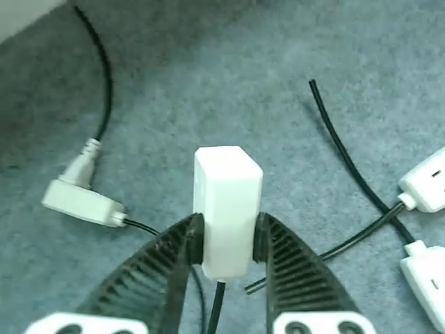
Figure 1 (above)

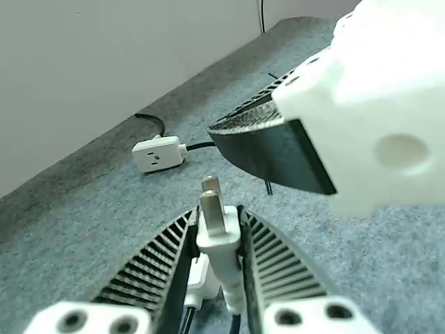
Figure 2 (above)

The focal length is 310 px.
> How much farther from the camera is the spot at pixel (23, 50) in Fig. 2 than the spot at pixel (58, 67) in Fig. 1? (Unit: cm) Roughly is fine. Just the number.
11
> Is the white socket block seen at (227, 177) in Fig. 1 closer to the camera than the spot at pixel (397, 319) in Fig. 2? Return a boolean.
true
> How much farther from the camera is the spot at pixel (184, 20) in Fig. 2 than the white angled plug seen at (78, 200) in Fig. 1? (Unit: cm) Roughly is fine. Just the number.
30
